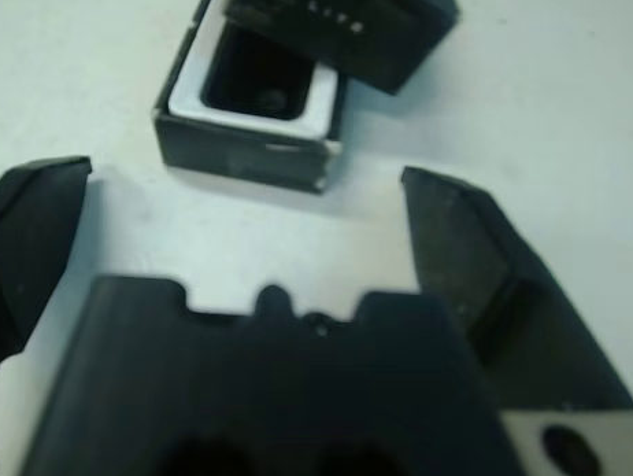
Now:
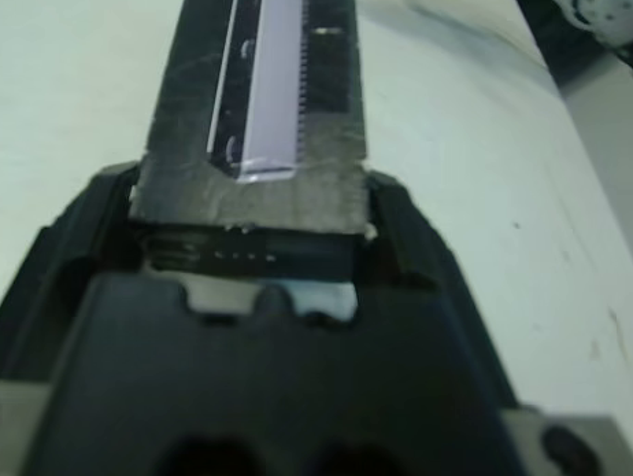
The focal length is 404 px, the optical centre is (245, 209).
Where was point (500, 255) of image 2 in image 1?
[625, 151]
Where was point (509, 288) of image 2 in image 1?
out of view
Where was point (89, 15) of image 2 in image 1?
[73, 18]
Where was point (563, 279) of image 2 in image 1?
out of view
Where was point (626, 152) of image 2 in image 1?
out of view
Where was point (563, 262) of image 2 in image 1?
out of view
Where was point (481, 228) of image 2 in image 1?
[592, 120]
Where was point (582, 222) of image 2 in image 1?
out of view
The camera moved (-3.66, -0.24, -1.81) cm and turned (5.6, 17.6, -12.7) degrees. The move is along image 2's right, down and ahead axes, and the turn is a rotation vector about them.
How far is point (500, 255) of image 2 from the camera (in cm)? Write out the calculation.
Same point in image 1: (625, 151)
Lens distortion: too large to triangulate
Depth by eye ≈ 19.4 cm
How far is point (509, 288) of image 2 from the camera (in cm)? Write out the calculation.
Same point in image 1: out of view, so can't triangulate
Depth by eye ≈ 18.2 cm
